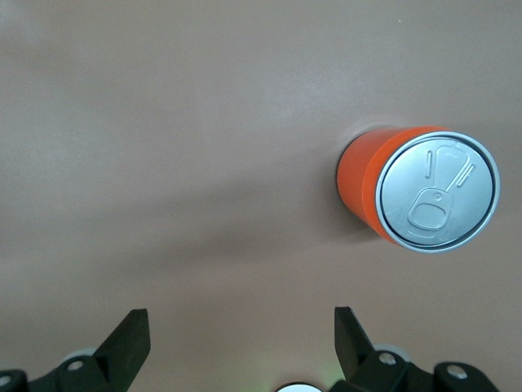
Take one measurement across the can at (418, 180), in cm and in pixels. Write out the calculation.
Actual size ≈ 16.9 cm
Opposite edges: (418, 126), (418, 251)
Size in the image = 251 − 126 = 125 px
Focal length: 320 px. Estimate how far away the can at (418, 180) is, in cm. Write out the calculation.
Distance from the camera = focal length × actual size / size in the image = 320 × 16.9 / 125 = 43.3 cm
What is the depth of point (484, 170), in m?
0.410
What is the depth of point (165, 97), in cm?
59.5
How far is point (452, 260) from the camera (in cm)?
64.8
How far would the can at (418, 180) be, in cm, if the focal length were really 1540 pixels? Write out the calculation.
Distance from the camera = focal length × actual size / size in the image = 1540 × 16.9 / 125 = 208.2 cm
